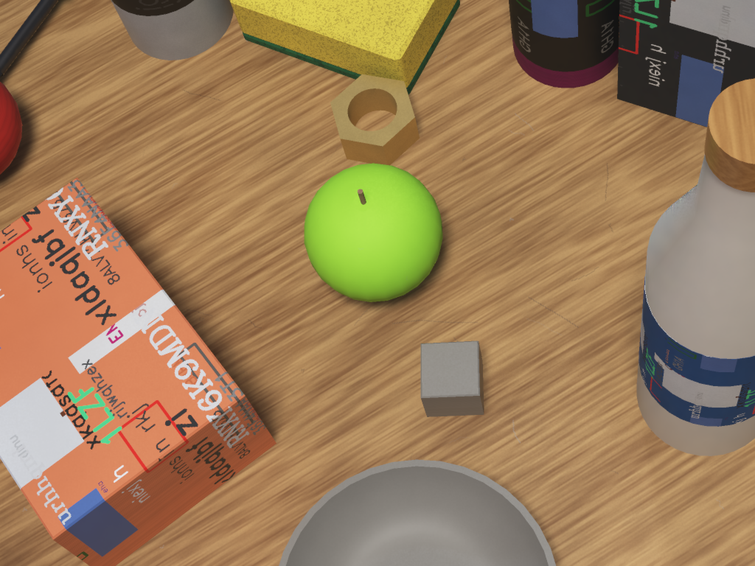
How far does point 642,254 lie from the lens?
64.7 centimetres

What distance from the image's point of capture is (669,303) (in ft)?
1.589

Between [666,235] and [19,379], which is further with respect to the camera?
[19,379]

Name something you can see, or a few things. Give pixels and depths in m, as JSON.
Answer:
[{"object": "nut", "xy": [369, 101], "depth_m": 0.694}]

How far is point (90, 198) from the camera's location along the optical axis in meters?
0.627

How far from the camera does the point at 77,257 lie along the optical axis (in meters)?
0.615

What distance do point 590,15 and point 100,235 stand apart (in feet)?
0.815

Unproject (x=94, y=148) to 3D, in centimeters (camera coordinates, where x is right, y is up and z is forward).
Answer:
(-14.9, 7.1, 71.7)

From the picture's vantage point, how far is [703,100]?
0.651 m

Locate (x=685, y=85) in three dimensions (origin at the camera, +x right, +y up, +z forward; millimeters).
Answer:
(146, 94, 646)

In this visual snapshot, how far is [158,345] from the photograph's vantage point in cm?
59.0

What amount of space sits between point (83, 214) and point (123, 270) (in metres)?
0.037

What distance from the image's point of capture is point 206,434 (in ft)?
1.899

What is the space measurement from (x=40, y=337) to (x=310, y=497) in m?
0.140

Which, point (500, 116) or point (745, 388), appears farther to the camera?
point (500, 116)

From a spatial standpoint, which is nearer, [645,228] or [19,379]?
[19,379]

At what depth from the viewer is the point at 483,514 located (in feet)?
1.943

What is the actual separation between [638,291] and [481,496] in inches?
5.00
